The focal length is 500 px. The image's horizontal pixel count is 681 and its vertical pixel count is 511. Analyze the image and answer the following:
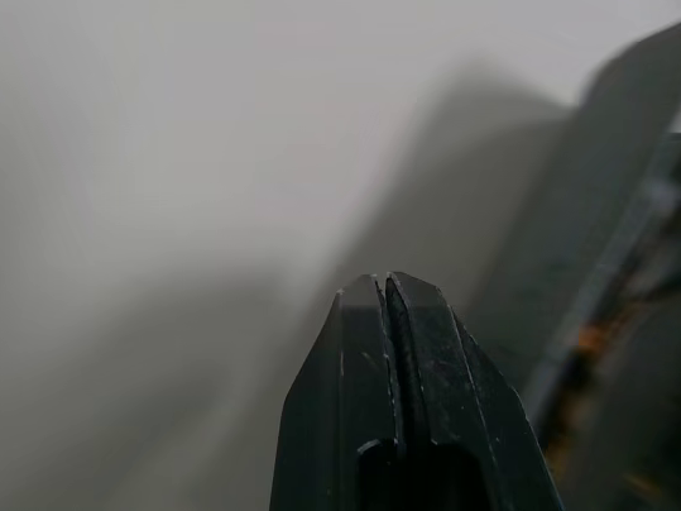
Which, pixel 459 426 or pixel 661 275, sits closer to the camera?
pixel 459 426

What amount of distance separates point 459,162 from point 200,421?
0.320ft

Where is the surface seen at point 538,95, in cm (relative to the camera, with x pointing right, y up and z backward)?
(6.0, 4.9, -15.1)

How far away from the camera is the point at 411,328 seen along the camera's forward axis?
0.07 metres

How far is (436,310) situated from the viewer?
0.08m

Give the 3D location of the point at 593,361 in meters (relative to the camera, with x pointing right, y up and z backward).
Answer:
(0.067, -0.028, -0.132)

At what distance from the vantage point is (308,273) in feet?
0.42

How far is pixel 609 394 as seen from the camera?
13.1cm

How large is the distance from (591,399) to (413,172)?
0.08 m

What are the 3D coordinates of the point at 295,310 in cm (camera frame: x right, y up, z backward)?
(-1.1, -1.4, -12.6)

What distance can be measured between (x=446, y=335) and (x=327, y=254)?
0.06 m

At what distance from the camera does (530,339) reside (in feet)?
0.29

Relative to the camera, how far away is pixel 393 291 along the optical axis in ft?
0.27

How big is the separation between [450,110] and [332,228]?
0.05 meters

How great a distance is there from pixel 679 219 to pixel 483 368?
0.336 ft

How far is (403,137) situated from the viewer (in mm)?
142

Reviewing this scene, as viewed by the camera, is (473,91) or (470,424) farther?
(473,91)

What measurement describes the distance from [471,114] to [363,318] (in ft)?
0.32

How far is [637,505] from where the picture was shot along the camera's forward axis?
0.445 ft

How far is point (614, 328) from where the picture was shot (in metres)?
0.13

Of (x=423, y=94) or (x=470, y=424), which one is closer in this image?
(x=470, y=424)
